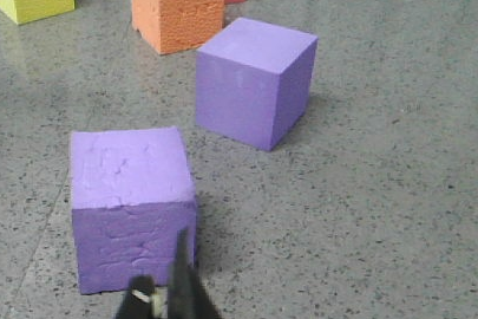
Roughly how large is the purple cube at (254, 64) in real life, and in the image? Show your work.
True span ≈ 8.2 cm
Opposite edges: (236, 139), (265, 23)
Span in pixels = √((265 − 236)² + (139 − 23)²) = 120 px
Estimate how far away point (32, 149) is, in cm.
39.4
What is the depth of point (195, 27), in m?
0.493
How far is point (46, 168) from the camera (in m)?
0.377
